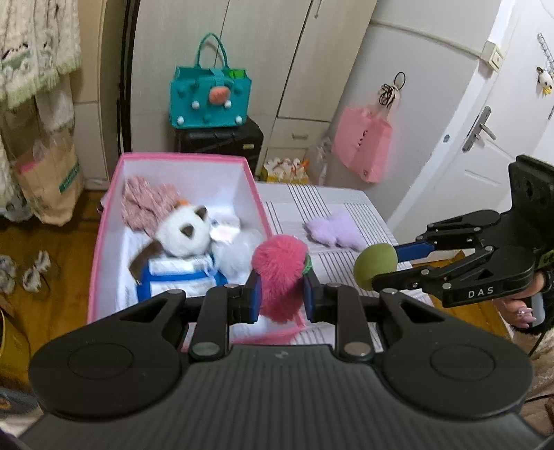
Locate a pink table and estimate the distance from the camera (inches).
I can't spot any pink table.
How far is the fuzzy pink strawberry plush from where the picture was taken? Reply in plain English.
Approximately 5.5 inches.
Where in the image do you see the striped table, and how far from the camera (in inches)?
column 312, row 204, 21.9 inches
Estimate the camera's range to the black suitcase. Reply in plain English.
I'd say 37.6 inches.
